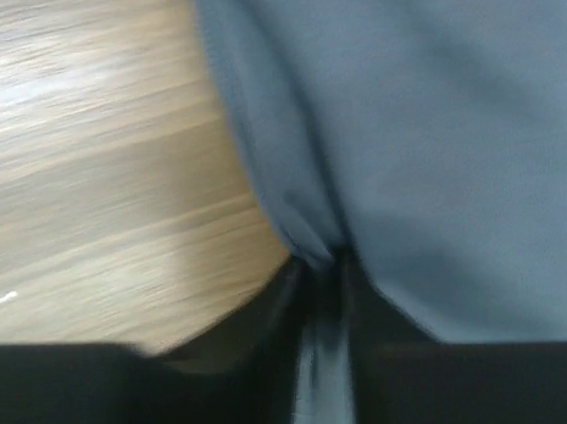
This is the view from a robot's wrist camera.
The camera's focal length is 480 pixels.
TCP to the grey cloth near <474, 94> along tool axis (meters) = 0.039
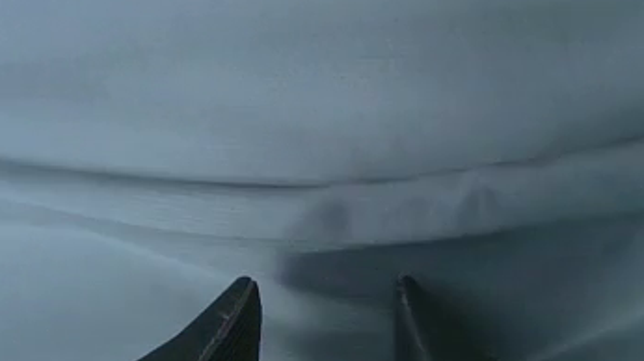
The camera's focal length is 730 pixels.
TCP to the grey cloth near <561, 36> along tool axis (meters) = 0.021
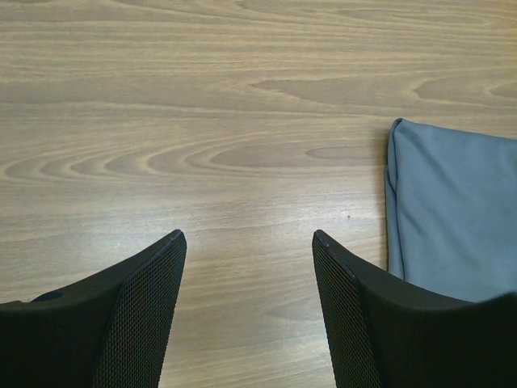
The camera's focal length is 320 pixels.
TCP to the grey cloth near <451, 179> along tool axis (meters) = 0.156
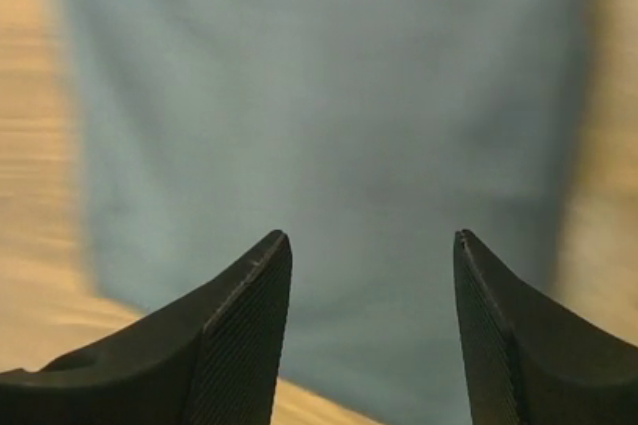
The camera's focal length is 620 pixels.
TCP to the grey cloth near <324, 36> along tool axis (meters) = 0.106
